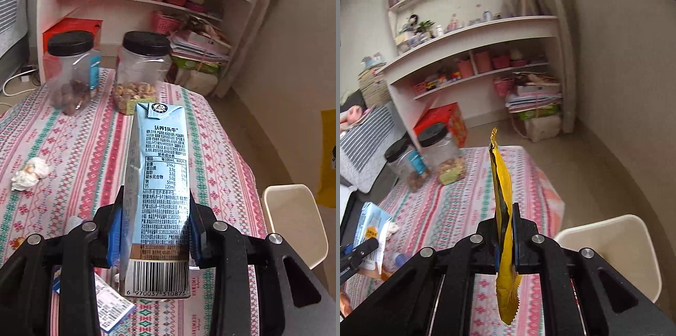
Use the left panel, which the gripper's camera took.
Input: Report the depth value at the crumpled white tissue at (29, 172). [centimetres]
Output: 22.7 cm
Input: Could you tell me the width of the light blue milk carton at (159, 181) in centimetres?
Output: 3.5 cm
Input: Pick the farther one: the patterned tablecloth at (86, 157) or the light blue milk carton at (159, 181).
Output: the patterned tablecloth
